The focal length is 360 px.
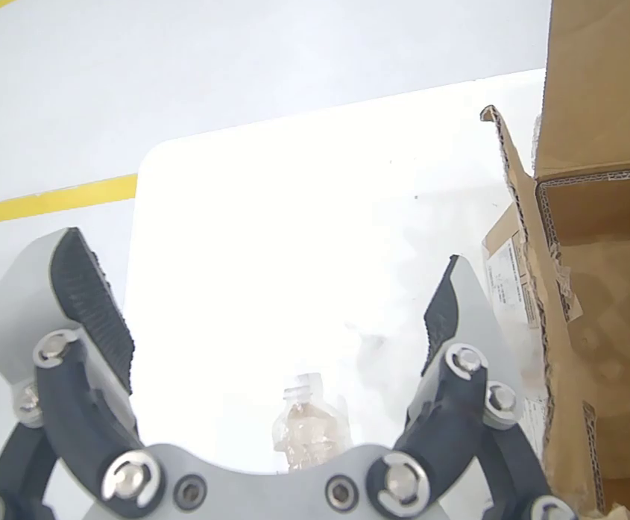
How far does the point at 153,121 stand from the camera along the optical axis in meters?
1.309

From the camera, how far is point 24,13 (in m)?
1.651

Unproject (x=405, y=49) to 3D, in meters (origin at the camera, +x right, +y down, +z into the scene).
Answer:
(0.301, -0.691, 1.164)

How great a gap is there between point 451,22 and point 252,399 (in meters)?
1.300

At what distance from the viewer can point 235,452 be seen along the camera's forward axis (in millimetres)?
402

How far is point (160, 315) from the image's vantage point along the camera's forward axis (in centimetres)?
45.6

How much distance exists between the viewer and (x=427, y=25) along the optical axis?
116.6cm

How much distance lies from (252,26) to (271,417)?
1.429 meters

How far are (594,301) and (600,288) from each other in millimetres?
15

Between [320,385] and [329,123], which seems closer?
[320,385]

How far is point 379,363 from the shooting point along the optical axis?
0.394m

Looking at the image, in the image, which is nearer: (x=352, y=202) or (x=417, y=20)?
(x=352, y=202)

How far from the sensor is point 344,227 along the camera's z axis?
433 millimetres

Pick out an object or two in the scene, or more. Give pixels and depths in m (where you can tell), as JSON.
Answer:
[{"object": "white counter", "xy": [267, 180], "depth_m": 0.466}, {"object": "clear plastic bottle", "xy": [307, 417]}]

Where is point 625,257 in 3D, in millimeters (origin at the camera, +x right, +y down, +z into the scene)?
(302, -2, 367)

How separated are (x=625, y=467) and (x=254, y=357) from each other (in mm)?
366

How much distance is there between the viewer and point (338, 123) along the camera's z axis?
1.518 ft

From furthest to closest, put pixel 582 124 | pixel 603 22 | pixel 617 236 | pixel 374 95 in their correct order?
pixel 374 95 → pixel 617 236 → pixel 582 124 → pixel 603 22
